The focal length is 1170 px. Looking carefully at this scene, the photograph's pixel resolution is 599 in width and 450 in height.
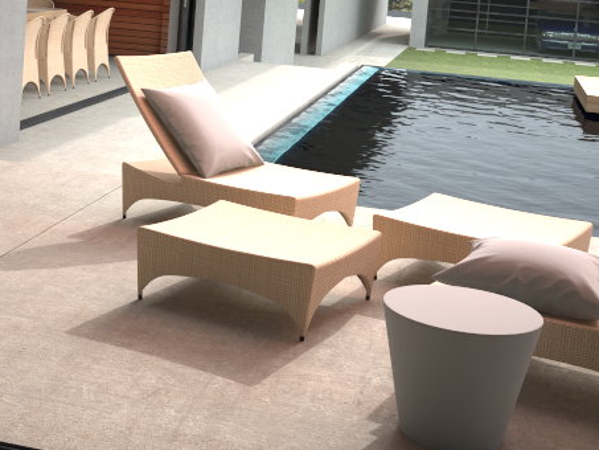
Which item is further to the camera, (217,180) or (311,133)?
(311,133)

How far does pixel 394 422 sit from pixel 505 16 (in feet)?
94.0

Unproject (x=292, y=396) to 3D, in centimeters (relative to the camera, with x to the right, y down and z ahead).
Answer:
(-3, 55, 395)

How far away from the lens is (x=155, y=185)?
19.3 ft

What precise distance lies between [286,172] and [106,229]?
40.0 inches

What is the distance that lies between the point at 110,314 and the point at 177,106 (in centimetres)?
165

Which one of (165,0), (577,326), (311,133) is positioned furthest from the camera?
(165,0)

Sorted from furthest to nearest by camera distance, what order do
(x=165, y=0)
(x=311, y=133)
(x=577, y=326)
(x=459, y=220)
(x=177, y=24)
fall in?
(x=165, y=0) → (x=177, y=24) → (x=311, y=133) → (x=459, y=220) → (x=577, y=326)

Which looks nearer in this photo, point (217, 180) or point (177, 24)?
point (217, 180)

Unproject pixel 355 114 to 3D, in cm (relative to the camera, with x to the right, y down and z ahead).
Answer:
(60, -120, 1281)

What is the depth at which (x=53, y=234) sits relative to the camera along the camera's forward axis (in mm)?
5573

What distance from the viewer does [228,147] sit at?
5.99 m

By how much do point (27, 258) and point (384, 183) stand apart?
4.46 m

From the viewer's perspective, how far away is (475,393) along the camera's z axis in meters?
3.58

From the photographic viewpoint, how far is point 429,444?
368 cm

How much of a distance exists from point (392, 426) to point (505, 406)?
36cm

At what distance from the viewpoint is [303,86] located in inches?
585

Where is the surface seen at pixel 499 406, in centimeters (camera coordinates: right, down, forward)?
(57, 52, 363)

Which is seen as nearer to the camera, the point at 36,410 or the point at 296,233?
the point at 36,410

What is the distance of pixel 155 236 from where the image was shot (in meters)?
4.66

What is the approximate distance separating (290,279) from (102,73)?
33.6 ft

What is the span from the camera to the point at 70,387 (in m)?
3.81

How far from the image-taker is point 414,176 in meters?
9.57
